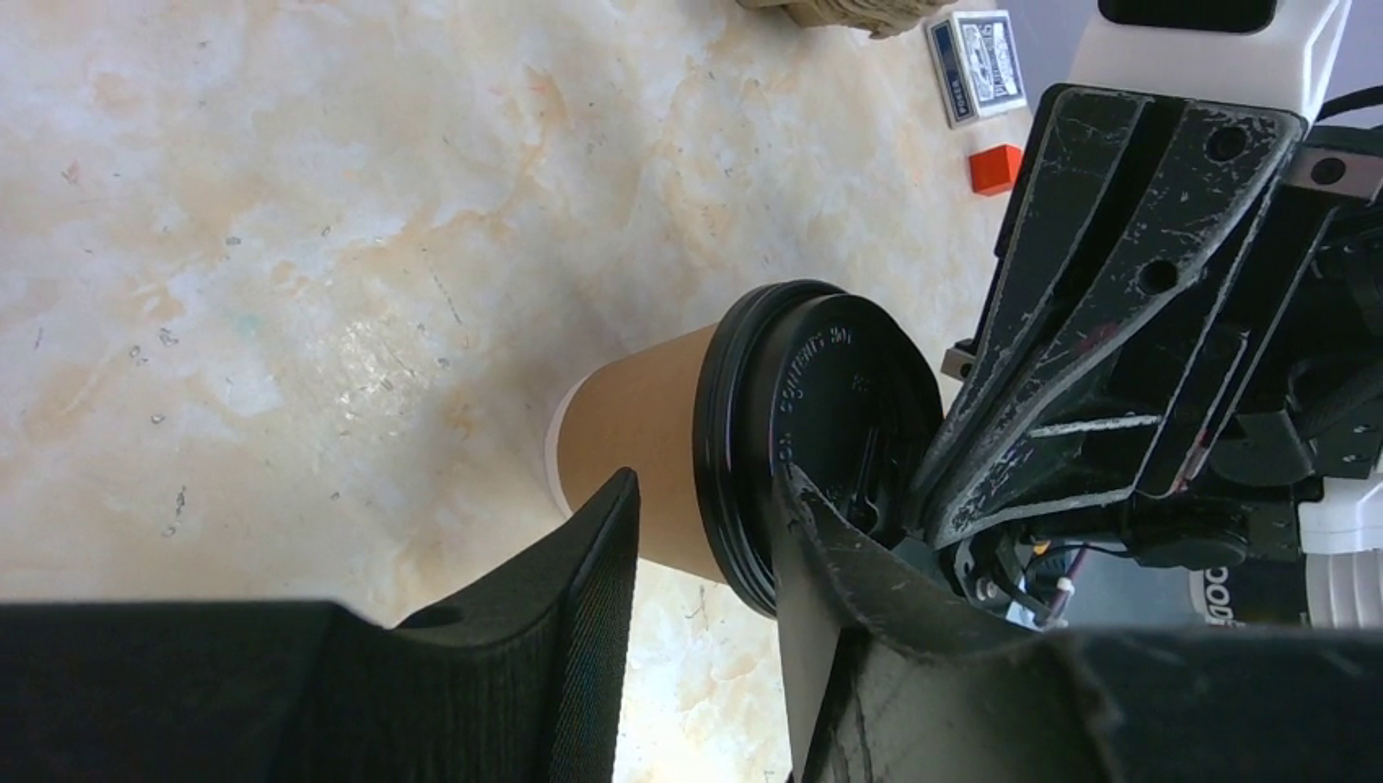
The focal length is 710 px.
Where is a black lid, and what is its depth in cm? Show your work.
Pixel: (819, 398)
Opposite edges: (718, 328), (872, 530)
Size in the image = √((872 − 718)² + (530 − 328)²) = 254 px
Physical size ≈ 6.4 cm
Distance from the camera = focal length × physical size ÷ size in the image = 710 × 6.4 ÷ 254 = 17.9 cm
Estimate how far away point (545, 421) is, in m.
0.23
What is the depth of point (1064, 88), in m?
0.19
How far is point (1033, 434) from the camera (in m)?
0.17
